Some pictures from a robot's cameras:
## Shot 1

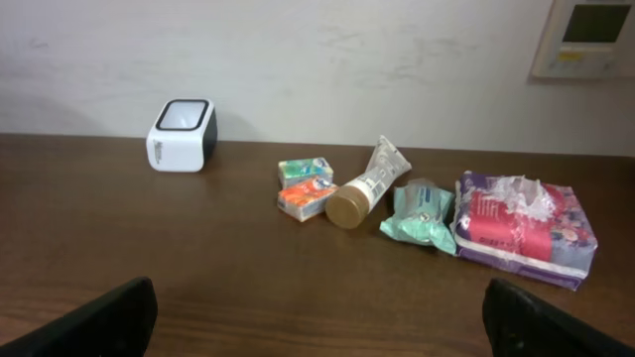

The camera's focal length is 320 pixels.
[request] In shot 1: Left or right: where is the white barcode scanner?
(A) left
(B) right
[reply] A
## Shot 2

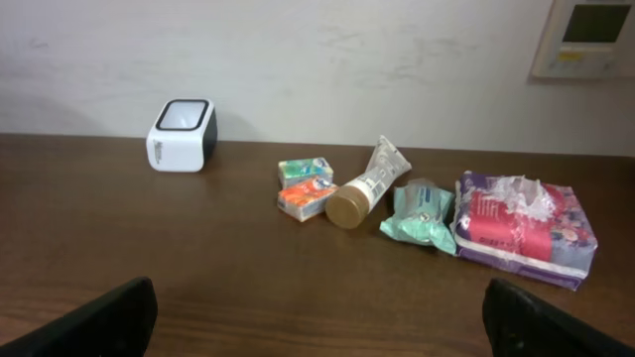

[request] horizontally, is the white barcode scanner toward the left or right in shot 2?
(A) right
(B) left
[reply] B
